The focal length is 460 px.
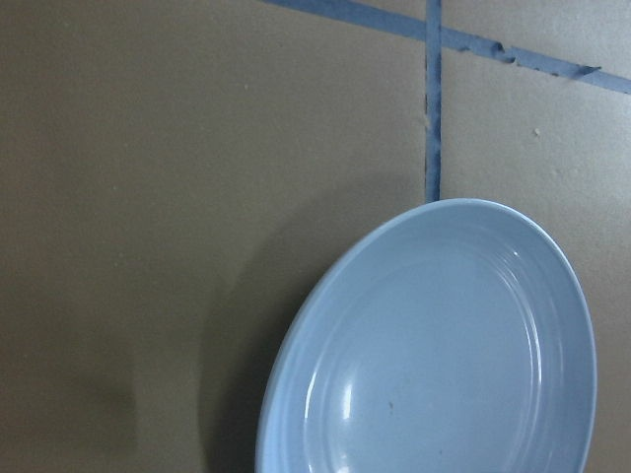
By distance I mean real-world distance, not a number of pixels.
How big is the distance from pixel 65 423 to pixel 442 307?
167mm

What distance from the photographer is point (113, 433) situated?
160 millimetres

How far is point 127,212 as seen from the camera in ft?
0.529

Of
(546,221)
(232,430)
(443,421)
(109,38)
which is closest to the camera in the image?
(109,38)

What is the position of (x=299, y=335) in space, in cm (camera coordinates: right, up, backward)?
(-0.6, -3.5, -16.5)

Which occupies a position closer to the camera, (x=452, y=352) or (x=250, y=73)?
(x=250, y=73)

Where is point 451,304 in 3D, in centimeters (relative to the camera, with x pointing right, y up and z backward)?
(6.8, -3.3, -23.0)

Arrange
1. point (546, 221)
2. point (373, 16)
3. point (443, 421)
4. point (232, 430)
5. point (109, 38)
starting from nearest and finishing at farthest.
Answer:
1. point (109, 38)
2. point (232, 430)
3. point (373, 16)
4. point (443, 421)
5. point (546, 221)

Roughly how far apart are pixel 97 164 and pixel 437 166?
0.508 feet

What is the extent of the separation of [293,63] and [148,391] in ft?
0.460

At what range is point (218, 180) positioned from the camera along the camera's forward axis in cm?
17.7

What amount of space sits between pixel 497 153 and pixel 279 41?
0.135m

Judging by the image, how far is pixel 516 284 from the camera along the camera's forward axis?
24.8 centimetres

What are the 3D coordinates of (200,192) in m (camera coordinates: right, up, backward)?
(-0.044, 0.018, -0.174)

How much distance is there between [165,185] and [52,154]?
0.037 metres

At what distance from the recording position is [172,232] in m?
0.169

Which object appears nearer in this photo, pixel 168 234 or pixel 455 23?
pixel 168 234

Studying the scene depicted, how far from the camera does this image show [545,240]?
0.232 metres

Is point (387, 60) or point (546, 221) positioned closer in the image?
point (387, 60)

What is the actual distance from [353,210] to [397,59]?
76 millimetres

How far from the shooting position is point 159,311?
0.167 m

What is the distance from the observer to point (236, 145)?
18.0 cm

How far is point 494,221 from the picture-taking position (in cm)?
22.0
